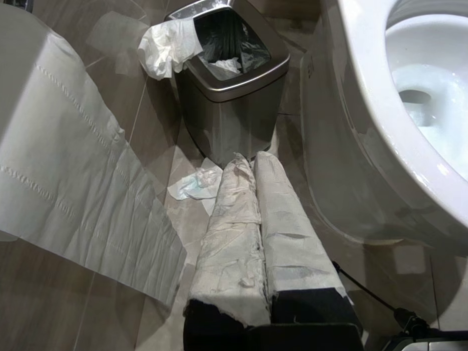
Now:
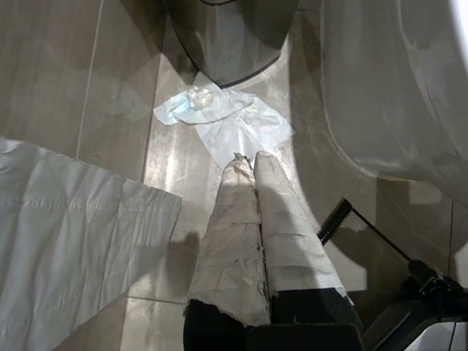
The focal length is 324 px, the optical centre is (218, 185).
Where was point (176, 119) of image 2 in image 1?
[186, 195]
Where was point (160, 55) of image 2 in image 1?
[175, 147]
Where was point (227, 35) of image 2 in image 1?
[228, 126]
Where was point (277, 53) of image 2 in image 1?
[267, 145]
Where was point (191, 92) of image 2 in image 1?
[199, 173]
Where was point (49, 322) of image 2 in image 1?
[111, 261]
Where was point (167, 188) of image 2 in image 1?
hidden
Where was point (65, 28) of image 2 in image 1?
[118, 114]
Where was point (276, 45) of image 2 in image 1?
[265, 139]
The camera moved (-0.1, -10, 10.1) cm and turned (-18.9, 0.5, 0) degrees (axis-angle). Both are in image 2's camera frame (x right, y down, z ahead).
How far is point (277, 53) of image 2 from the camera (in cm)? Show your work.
Same point in image 1: (267, 145)
Lens distortion: small
Corrected for the turn = (267, 145) rotated by (18.9, -0.5, 0) degrees = (269, 28)
Disparity in y = 28 - 53 = -25 px
Pixels from centre = 28 - 185 = -157 px
Depth = (focal length * move down - pixels from centre * move ahead) / disparity = (324 * (-10) - (-157) * 10.1) / (-25) = (-3240 - (-1585.7)) / (-25) = -1654.3 / (-25) = 66.2 cm
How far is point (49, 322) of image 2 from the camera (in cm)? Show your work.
Same point in image 1: (111, 261)
Lens distortion: small
Corrected for the turn = (111, 261) rotated by (18.9, -0.5, 0) degrees = (110, 153)
Disparity in y = 153 - 322 = -169 px
Pixels from centre = 153 - 185 = -32 px
Depth = (focal length * move down - pixels from centre * move ahead) / disparity = (324 * (-10) - (-32) * 10.1) / (-169) = (-3240 - (-323.2)) / (-169) = -2916.8 / (-169) = 17.3 cm
